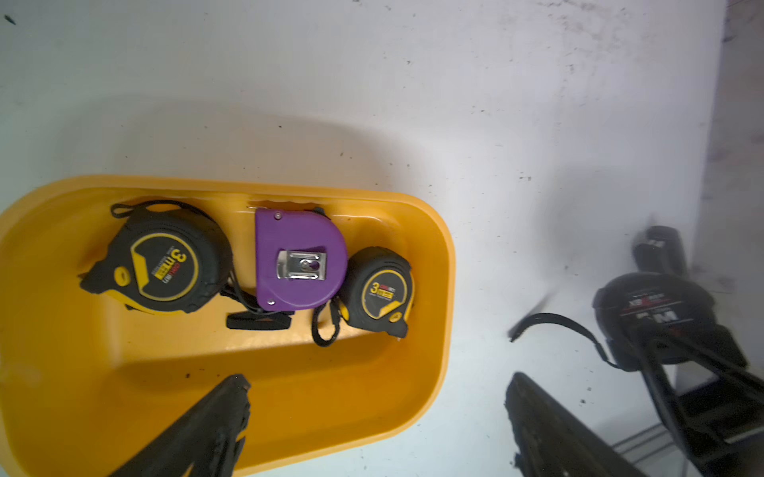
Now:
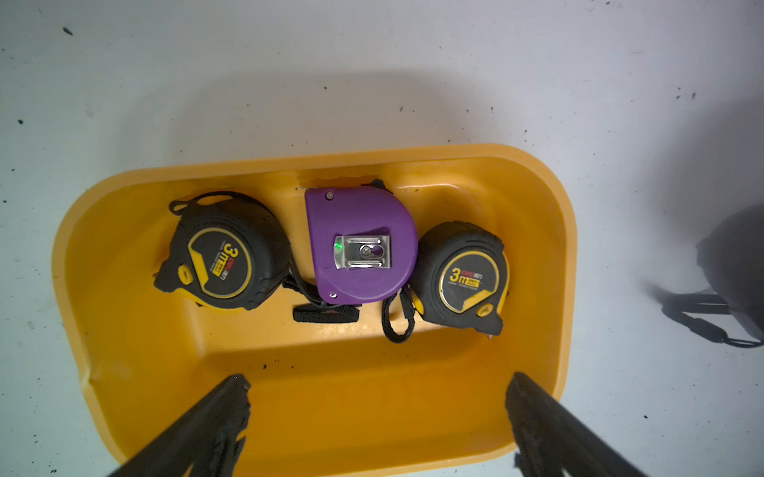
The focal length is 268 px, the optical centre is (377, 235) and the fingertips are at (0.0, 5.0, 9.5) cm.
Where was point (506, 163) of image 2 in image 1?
[413, 208]
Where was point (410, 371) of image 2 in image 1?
[332, 373]
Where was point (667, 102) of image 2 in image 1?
[515, 180]
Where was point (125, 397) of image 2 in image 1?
[29, 406]
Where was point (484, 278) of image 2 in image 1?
[396, 291]
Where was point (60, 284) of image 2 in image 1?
out of view
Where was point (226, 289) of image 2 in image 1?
[167, 292]
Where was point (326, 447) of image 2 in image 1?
[252, 442]
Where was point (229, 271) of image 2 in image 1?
[173, 275]
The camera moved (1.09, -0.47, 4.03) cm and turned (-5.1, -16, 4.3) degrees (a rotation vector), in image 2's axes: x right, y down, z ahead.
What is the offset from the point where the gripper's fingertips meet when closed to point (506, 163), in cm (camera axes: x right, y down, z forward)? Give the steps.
Same point in image 1: (413, 208)
Lens distortion: small
Corrected for the turn = (413, 208) rotated by (5.1, 16, -4.3) degrees = (492, 174)
Parallax in x = 492 − 506 = -14 px
Pixels from centre = 492 − 377 = 115 px
Depth = (focal length × move right − pixels from centre × move ahead) / parallax = (268 × 1.09 − 115 × 4.03) / (-14) = (292.12 − 463.45) / (-14) = -171.33 / (-14) = 12.2 cm
Right of the camera ≈ 5.9 cm
Down from the camera ≈ -3.1 cm
Offset = (right, down, depth) − fingertips = (5.9, -3.1, 12.2) − (0.0, 5.0, 9.5) = (5.9, -8.1, 2.7) cm
Would the fingertips close on that exact spot? no
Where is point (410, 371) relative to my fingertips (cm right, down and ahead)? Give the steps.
Same point in image 1: (332, 373)
Lens distortion: small
Corrected for the turn = (332, 373) rotated by (5.1, 16, -4.3) degrees = (417, 344)
Parallax in y = 344 − 371 = -27 px
Pixels from centre = 344 − 235 = 109 px
Depth = (focal length × move down − pixels from centre × move ahead) / parallax = (268 × (-0.47) − 109 × 4.03) / (-27) = (-125.96 − 439.27) / (-27) = -565.23 / (-27) = 20.9 cm
Right of the camera ≈ 2.6 cm
Down from the camera ≈ 9.9 cm
Offset = (right, down, depth) − fingertips = (2.6, 9.9, 20.9) − (0.0, 5.0, 9.5) = (2.6, 4.9, 11.4) cm
Would the fingertips close on that exact spot? no
